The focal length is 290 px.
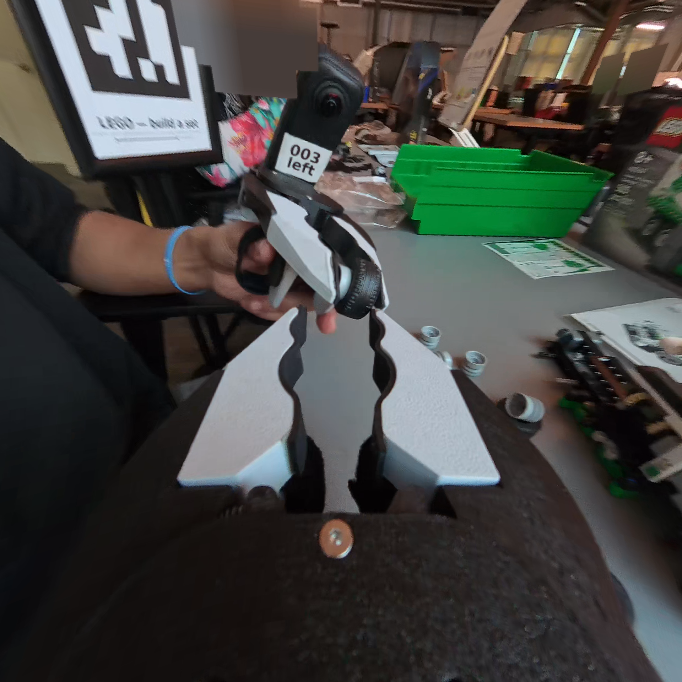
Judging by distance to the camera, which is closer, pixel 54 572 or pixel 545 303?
pixel 54 572

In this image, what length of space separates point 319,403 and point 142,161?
0.459 meters

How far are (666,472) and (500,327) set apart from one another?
0.171 metres

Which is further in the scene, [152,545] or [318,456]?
[318,456]

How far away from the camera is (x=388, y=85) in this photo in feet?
8.303

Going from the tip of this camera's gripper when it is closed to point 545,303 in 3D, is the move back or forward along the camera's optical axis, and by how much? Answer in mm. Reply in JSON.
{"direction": "forward", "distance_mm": 189}

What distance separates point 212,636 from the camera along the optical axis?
0.130ft

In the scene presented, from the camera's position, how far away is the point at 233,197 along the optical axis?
0.862m

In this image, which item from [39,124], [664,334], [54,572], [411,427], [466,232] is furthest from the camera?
[39,124]

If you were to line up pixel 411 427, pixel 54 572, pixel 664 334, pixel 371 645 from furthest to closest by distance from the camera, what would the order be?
pixel 664 334 → pixel 54 572 → pixel 411 427 → pixel 371 645

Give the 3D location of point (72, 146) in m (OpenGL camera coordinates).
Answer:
(-0.321, 0.232, -0.343)

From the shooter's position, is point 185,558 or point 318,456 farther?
point 318,456

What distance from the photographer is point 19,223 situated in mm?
278

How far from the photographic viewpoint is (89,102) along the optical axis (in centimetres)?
34.4

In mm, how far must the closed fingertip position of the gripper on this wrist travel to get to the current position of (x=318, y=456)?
99

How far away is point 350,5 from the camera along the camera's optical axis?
192.20 inches

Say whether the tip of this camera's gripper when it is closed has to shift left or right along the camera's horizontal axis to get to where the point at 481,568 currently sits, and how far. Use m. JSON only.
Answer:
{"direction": "right", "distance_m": 0.023}

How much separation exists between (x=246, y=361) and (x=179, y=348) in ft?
4.388

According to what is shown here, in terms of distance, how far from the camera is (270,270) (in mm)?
184

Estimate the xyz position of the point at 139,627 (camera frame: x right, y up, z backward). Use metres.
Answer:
(-0.028, -0.040, -0.040)

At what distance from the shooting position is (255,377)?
0.091m

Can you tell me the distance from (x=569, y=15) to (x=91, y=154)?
808.0 cm

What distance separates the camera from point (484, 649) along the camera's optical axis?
0.038 m

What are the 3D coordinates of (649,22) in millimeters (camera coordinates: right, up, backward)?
(4740, 4898, -4401)

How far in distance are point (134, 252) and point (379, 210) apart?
376 millimetres

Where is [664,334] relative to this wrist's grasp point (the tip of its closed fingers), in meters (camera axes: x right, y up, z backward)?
(0.339, -0.008, -0.147)

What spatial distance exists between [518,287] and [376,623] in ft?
1.349
